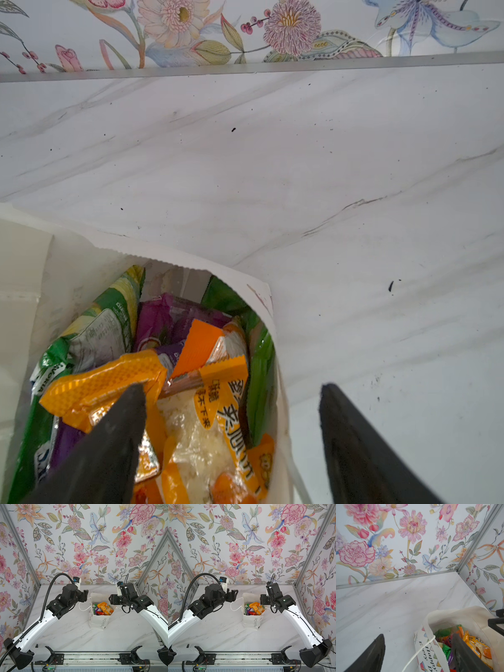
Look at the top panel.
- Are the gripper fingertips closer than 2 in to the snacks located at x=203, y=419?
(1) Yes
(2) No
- 2
